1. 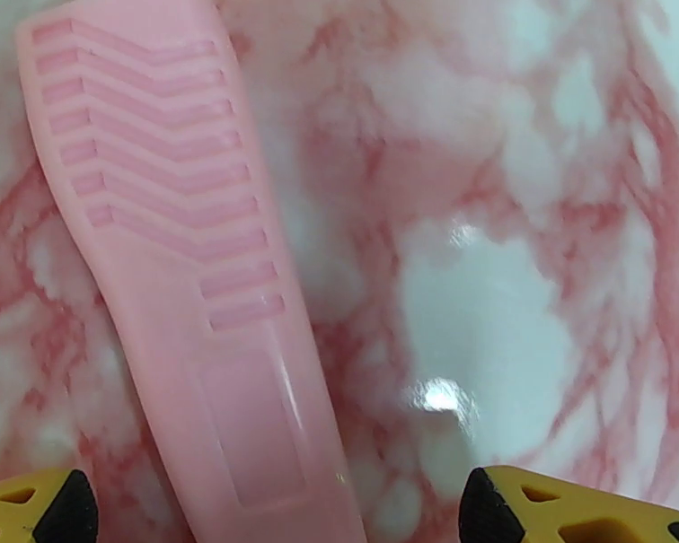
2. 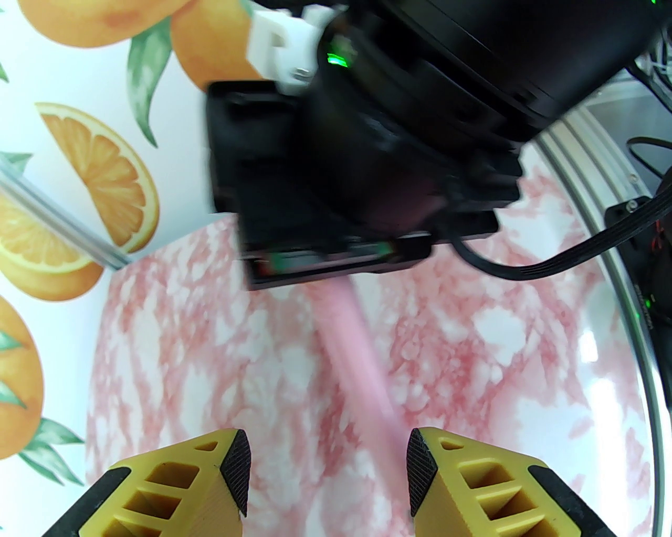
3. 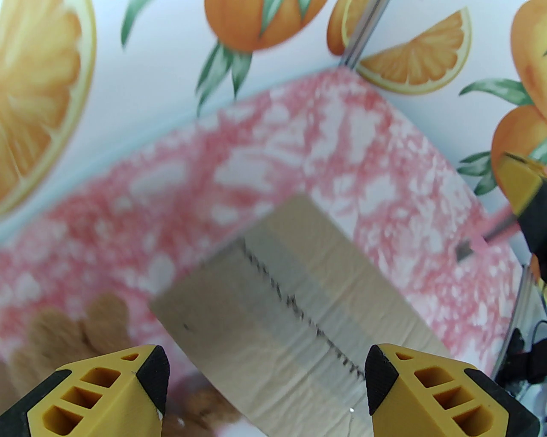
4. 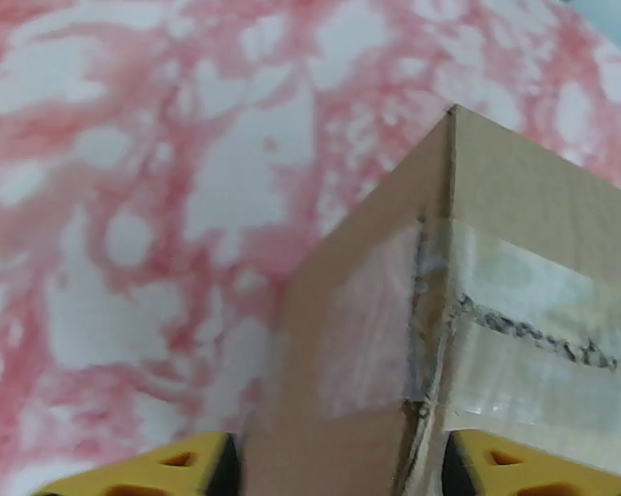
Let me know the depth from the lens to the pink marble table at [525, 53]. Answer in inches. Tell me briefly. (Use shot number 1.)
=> Roughly 4.5 inches.
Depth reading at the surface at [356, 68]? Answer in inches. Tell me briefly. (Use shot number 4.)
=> Around 14.4 inches.
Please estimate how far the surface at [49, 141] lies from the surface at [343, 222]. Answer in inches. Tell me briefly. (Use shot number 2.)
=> 20.9 inches
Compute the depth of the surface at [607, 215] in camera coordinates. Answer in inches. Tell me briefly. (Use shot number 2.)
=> 9.6 inches.
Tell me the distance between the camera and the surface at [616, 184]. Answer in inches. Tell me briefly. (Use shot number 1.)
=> Estimated at 4.7 inches.
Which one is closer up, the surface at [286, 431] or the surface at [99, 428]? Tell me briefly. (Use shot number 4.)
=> The surface at [286, 431] is closer.
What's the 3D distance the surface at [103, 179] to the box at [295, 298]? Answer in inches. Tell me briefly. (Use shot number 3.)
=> About 12.6 inches apart.
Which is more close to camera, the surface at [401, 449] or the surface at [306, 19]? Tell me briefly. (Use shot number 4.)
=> The surface at [401, 449] is closer.
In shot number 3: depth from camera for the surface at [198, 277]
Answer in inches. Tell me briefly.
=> Roughly 6.2 inches.
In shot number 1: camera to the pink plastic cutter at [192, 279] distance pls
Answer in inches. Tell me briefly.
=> 3.6 inches, roughly.
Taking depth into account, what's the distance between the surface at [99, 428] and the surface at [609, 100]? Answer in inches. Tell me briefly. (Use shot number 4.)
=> 20.8 inches
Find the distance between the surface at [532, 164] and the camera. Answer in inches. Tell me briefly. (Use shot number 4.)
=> It's about 6.0 inches away.
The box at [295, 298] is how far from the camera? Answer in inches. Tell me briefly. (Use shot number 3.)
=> Looks like 6.5 inches.
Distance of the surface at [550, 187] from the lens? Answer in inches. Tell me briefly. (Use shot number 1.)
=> 4.6 inches or so.
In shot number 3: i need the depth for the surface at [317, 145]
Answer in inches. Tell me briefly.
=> I'd say 18.2 inches.
